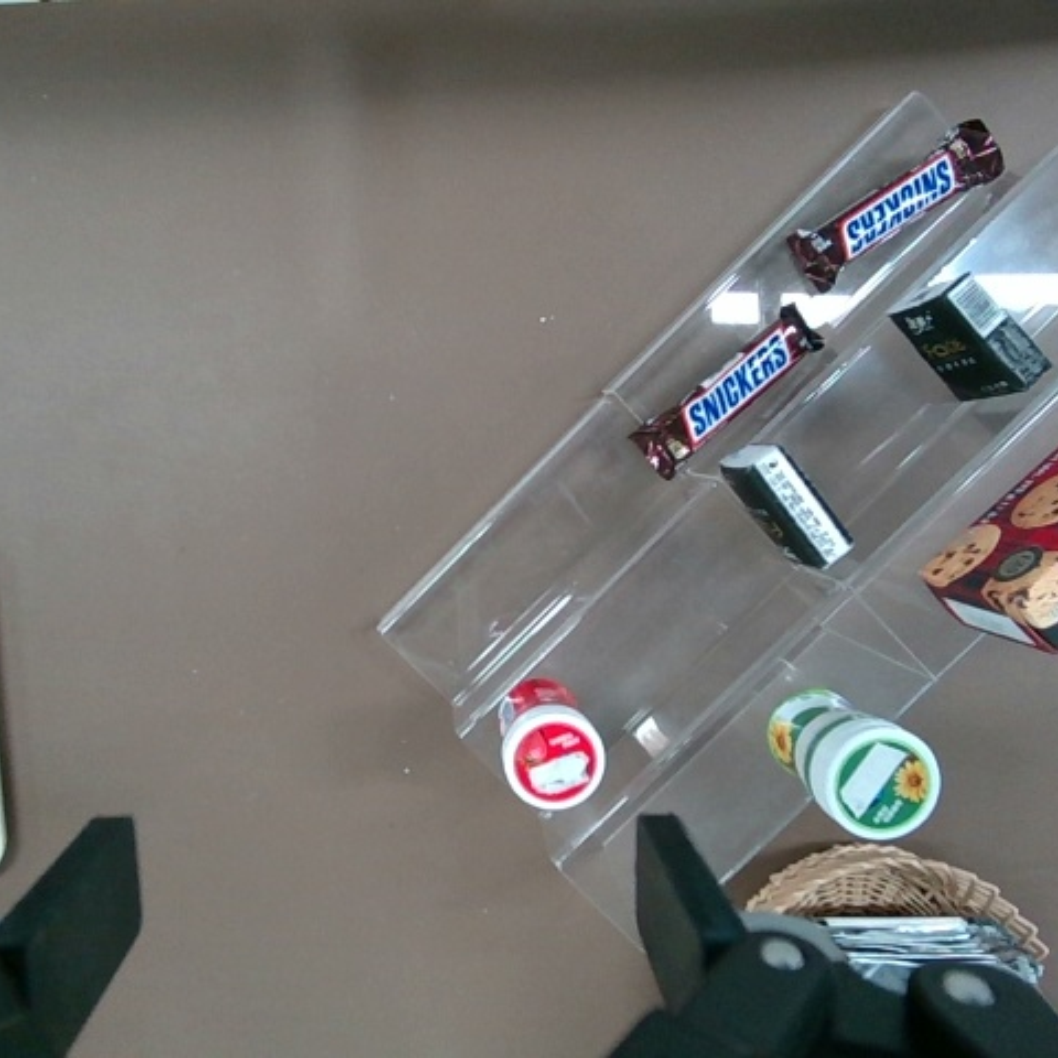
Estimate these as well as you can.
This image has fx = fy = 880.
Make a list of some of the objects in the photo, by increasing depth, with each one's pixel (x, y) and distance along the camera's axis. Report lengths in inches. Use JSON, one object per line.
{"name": "white green-label container", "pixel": [876, 779], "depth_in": 15.0}
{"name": "white red-label container", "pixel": [554, 759], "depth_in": 16.3}
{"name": "chocolate bar", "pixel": [765, 479], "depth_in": 17.8}
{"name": "small black box", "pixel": [959, 329], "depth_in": 18.5}
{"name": "chocolate bar", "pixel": [671, 437], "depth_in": 21.1}

